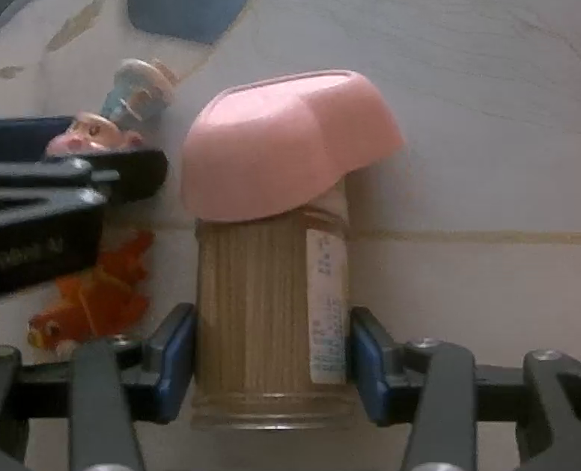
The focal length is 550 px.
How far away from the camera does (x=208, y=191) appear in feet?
0.444

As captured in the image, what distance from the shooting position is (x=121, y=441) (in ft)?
0.216

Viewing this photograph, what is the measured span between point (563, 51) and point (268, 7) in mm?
127

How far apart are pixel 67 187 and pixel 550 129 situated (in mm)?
163

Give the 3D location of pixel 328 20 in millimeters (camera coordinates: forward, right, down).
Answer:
(221, 16, -89)

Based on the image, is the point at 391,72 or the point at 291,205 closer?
the point at 291,205

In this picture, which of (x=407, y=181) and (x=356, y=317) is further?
(x=407, y=181)

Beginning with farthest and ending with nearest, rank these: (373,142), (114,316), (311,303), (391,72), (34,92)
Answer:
(34,92) > (391,72) > (114,316) > (373,142) > (311,303)

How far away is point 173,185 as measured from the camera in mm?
205

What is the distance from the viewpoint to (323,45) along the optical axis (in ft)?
0.711

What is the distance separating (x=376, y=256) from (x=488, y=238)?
0.038 m

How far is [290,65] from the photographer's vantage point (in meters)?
0.215

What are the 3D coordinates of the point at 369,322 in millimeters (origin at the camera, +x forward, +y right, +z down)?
(126, 18, 20)

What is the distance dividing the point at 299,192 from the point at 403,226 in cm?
6.3

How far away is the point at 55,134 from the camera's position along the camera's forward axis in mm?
186

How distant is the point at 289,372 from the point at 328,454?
2.21 inches

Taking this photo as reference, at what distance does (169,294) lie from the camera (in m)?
0.189

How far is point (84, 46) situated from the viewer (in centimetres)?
24.3

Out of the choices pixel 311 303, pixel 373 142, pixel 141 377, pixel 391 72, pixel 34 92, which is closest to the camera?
pixel 141 377

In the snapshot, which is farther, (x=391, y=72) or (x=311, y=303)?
(x=391, y=72)

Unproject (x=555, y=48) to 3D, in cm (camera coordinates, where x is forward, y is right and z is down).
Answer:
(19.7, 10.7, -7.3)

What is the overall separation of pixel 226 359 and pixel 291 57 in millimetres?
138

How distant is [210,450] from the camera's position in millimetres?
166
